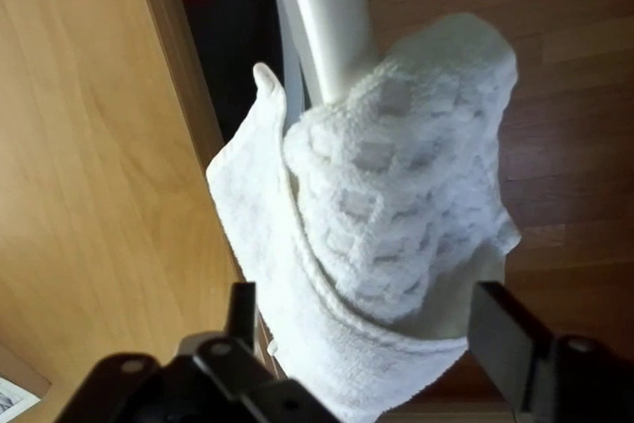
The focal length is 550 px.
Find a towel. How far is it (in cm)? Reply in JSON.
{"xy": [370, 230], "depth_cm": 19.3}
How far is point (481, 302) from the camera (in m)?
0.16
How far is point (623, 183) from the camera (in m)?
1.06
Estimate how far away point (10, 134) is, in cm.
41.1
